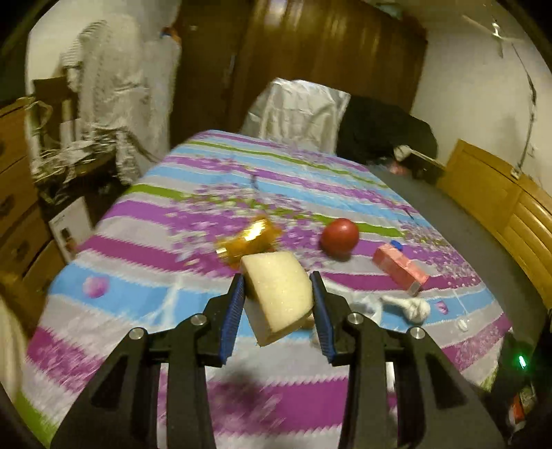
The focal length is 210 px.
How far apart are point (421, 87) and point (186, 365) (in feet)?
9.197

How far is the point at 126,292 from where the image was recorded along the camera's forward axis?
0.705ft

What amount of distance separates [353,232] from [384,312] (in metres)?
0.166

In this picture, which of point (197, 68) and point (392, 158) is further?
point (197, 68)

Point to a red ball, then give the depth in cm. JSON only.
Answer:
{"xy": [340, 235], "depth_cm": 39.7}

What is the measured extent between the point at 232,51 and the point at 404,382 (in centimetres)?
266.9

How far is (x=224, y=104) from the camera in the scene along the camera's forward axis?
2.068 metres

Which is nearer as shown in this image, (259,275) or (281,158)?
(259,275)

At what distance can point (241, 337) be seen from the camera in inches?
8.64

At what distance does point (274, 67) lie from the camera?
1.528 meters

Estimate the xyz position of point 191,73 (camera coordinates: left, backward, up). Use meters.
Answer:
(0.971, -1.772, 1.753)

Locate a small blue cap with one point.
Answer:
(396, 245)

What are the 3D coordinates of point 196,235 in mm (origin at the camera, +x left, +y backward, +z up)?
(142, -350, -12)

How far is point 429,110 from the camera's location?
1.542 m

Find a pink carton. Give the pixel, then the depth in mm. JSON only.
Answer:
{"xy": [400, 267], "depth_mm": 382}

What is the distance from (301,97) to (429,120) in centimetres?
144.3

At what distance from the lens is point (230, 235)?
0.371m

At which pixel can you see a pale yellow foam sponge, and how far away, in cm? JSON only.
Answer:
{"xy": [277, 294], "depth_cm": 10.1}

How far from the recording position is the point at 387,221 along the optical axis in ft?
2.039

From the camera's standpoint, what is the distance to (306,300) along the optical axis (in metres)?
0.101

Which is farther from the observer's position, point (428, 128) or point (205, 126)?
point (205, 126)

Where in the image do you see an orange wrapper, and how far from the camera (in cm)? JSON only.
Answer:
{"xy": [247, 238], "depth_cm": 33.0}
